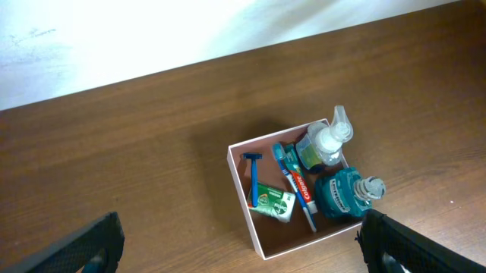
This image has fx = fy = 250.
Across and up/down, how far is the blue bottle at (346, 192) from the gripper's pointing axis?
Right by 162 millimetres and down by 178 millimetres.
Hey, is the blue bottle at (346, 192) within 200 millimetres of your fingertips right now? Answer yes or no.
No.
